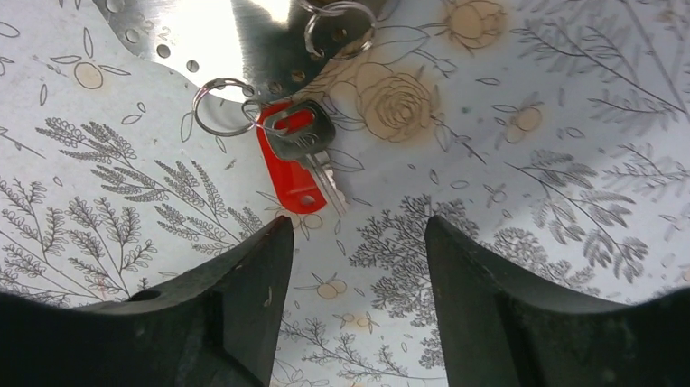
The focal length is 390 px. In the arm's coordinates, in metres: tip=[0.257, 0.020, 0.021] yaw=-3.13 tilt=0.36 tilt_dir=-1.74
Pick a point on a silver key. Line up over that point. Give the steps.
Silver key: pixel (299, 145)
Going straight down, the gripper lands at: (355, 196)
Error right in the picture ≈ -0.022 m
Error up in the picture ≈ 0.026 m
Picture right, in the arm's axes = (cos(yaw), sin(yaw)) = (cos(-3.13), sin(-3.13)) = (-1.000, -0.012)
Picture up, in the arm's axes = (-sin(yaw), cos(yaw)) = (0.012, -1.000)
Move = error right × picture right + error up × picture up = -0.022 × (-1.000, -0.012) + 0.026 × (0.012, -1.000) = (0.022, -0.026) m
Goal = tip + move = (0.257, 0.020) + (0.022, -0.026) = (0.279, -0.006) m
Distance to move = √(0.022² + (-0.026)²) = 0.034 m
Already lined up (within 0.02 m)? 0.034 ≥ 0.02, so no
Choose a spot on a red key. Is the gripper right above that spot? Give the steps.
Red key: pixel (299, 195)
Going straight down, the gripper lands at: (355, 196)
Error right in the picture ≈ -0.023 m
Error up in the picture ≈ 0.003 m
Picture right, in the arm's axes = (cos(yaw), sin(yaw)) = (cos(-3.13), sin(-3.13)) = (-1.000, -0.012)
Picture up, in the arm's axes = (-sin(yaw), cos(yaw)) = (0.012, -1.000)
Move = error right × picture right + error up × picture up = -0.023 × (-1.000, -0.012) + 0.003 × (0.012, -1.000) = (0.023, -0.003) m
Goal = tip + move = (0.257, 0.020) + (0.023, -0.003) = (0.280, 0.017) m
Distance to move = √(0.023² + (-0.003)²) = 0.023 m
Lined up (within 0.02 m)? 0.023 ≥ 0.02, so no
